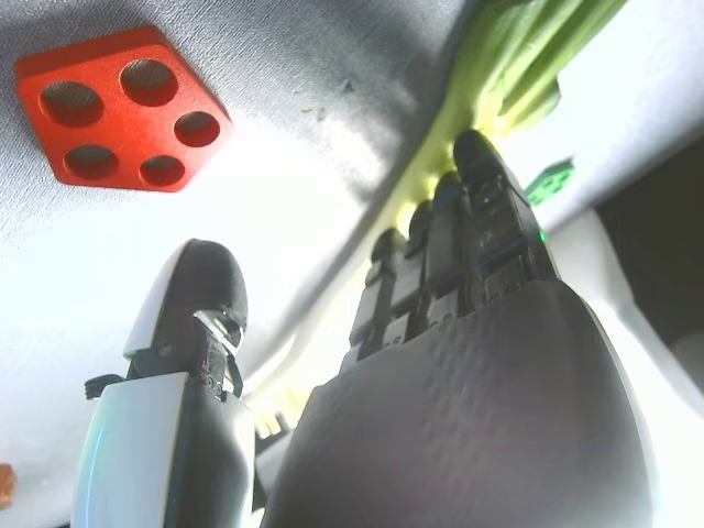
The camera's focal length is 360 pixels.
How far away from the viewer does the spot at (630,232) sit in centimetres?
Answer:
50.6
Depth check: is the spot at (273,270) in front of the spot at (55,295) from the camera's point of view? True or false?
Answer:
False.
The spot at (26,24) or the spot at (351,98): which one is farther away from the camera?
Answer:
spot at (351,98)
distance from the spot at (351,98) to the spot at (26,24) in centimetres?
Answer:
9.0
What's the distance from my viewpoint to the spot at (55,475) in centimetres?
Answer:
34.0
Let me know the depth of the spot at (13,293). [centimetres]
Answer:
13.3
